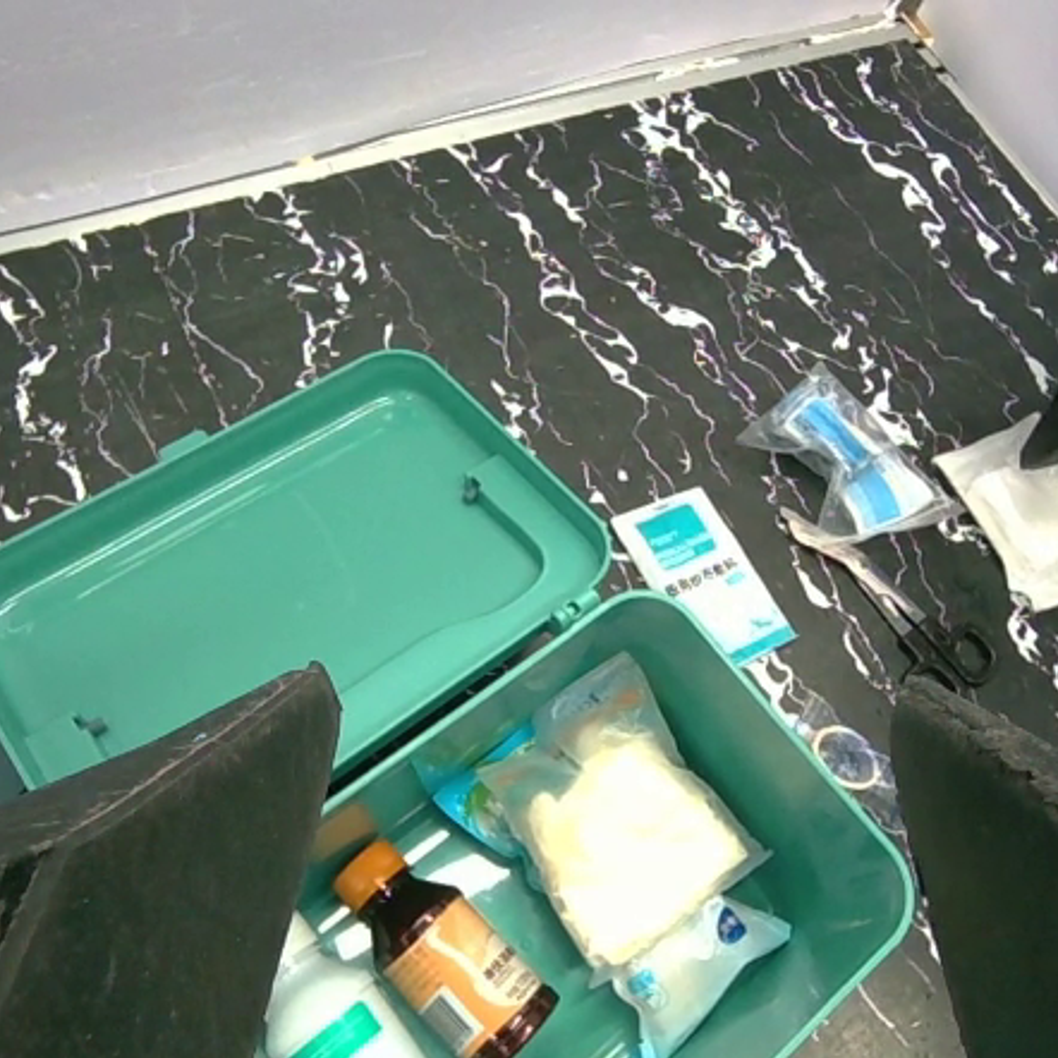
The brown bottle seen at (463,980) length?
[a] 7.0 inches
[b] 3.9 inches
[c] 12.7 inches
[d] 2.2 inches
b

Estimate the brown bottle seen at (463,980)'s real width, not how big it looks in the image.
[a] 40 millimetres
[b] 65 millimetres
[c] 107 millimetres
a

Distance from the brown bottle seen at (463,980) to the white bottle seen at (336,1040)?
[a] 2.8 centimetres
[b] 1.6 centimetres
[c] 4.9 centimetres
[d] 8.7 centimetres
c

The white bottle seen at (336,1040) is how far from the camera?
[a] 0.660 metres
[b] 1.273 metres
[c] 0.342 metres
c

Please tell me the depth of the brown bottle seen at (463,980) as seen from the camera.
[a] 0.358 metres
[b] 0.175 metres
a

